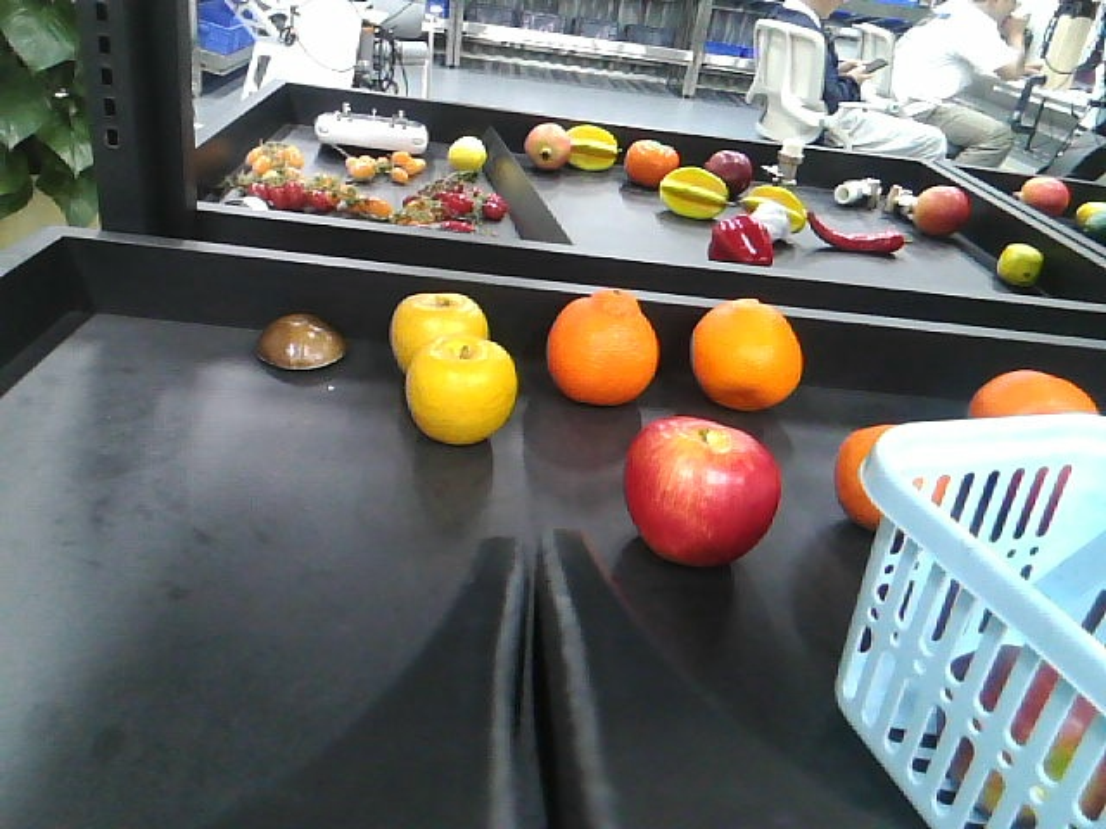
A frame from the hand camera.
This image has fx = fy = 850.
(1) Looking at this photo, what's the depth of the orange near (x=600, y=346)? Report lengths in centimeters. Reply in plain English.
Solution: 68.7cm from the camera.
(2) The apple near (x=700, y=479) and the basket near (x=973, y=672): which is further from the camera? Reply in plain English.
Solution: The farther one is the apple.
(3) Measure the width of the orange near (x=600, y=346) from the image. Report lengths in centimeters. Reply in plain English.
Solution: 9.2cm, roughly.
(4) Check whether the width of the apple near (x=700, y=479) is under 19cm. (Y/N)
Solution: Y
